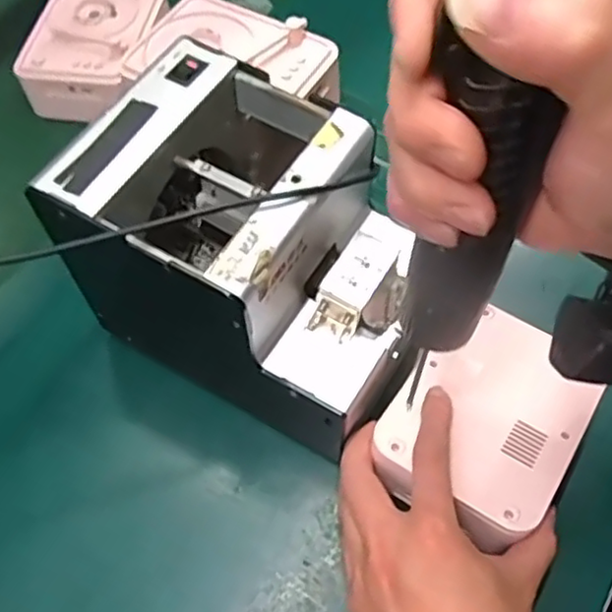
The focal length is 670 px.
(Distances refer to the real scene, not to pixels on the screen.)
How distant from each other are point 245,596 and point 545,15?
32.8 cm

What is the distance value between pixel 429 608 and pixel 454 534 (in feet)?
0.12

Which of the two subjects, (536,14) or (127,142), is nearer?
(536,14)

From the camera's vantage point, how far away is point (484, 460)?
1.129 ft

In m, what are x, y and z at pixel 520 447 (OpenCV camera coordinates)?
(0.117, 0.077, 0.351)

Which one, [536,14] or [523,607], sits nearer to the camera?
[536,14]

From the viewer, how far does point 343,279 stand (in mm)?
351

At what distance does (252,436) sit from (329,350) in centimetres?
9.2

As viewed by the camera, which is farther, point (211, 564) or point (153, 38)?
point (153, 38)

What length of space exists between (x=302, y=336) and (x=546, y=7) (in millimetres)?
233

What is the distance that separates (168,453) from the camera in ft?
1.35

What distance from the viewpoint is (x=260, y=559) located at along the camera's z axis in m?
0.38

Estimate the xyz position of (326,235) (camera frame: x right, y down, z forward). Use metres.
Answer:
(0.012, -0.039, 0.384)

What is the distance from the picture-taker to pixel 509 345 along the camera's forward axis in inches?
15.37

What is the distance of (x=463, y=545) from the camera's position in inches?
11.84

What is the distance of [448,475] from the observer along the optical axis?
326 mm

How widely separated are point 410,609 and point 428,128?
8.40 inches

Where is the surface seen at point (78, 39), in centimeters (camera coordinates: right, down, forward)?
(-18.0, -21.0, 56.5)

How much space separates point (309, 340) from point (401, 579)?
131 mm

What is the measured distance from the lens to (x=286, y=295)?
36.8 centimetres

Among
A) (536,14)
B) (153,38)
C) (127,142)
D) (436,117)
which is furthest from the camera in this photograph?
(153,38)

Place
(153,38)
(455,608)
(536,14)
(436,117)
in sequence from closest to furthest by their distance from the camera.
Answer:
(536,14), (436,117), (455,608), (153,38)

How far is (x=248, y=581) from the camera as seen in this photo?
0.37 metres
